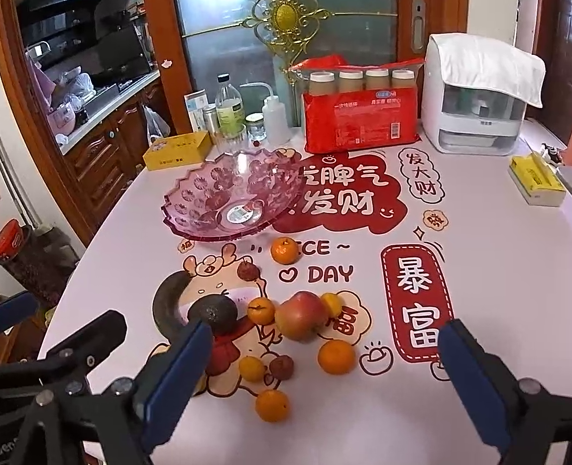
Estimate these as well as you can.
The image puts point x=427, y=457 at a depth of 255 millimeters.
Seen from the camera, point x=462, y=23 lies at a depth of 570 millimeters.
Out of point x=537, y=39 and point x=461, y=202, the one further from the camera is point x=537, y=39.
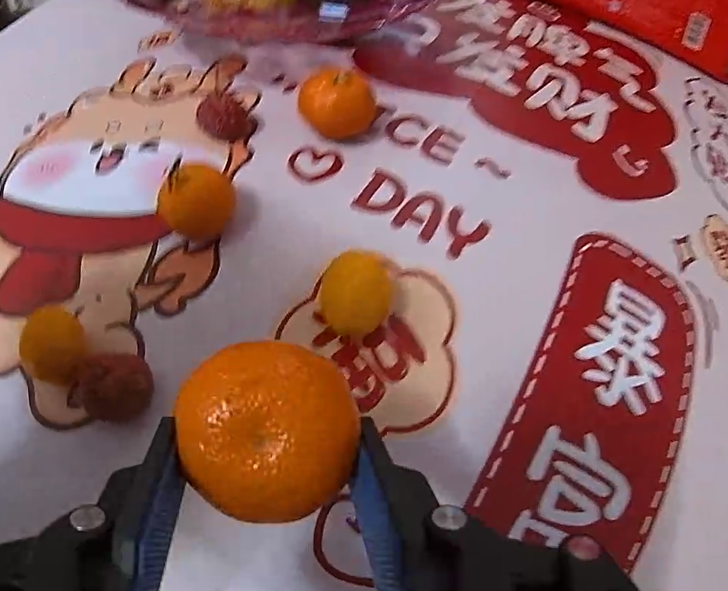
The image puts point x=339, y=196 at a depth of 246 millimeters.
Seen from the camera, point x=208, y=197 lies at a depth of 206 millimeters.
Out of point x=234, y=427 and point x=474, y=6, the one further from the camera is point x=474, y=6.
